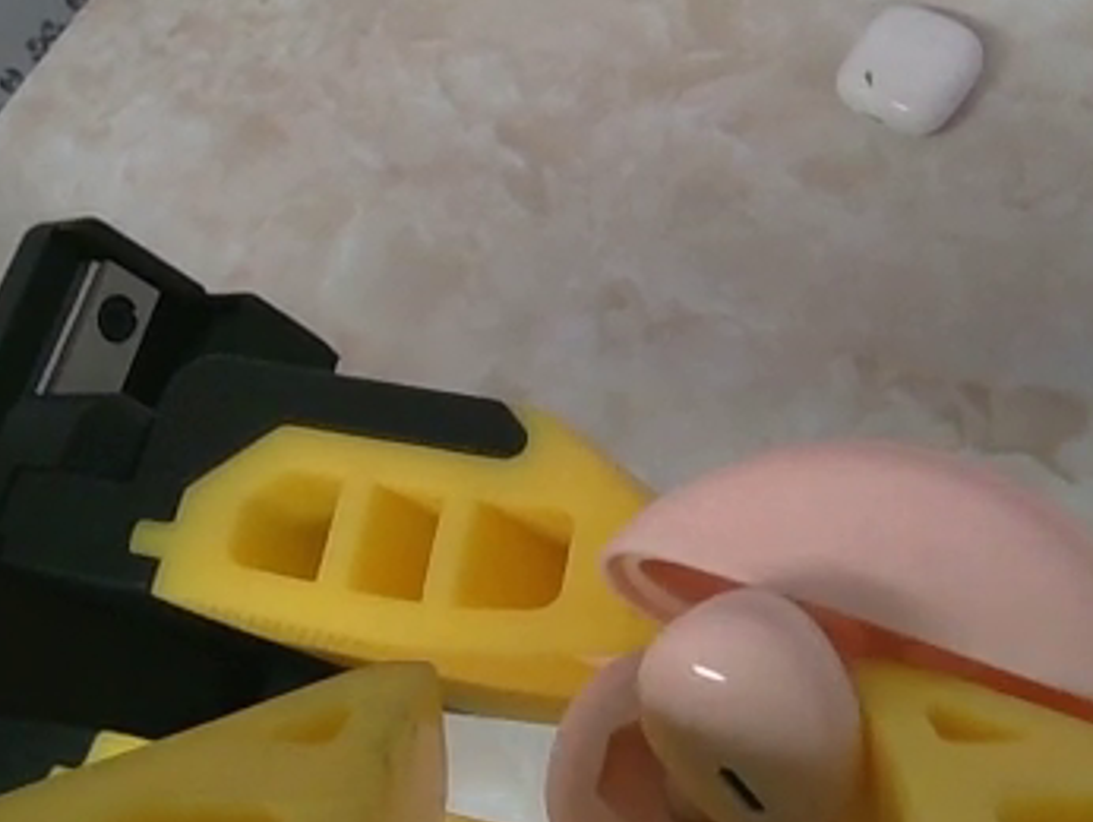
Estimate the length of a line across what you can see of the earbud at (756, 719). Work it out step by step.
Actual size ≈ 1.4 cm
Opposite edges: (657, 758), (852, 682)
Size in pixels = √((852 − 657)² + (758 − 682)²) = 209 px
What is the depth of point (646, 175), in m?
0.474
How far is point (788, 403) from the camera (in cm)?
41.2
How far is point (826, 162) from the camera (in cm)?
45.0
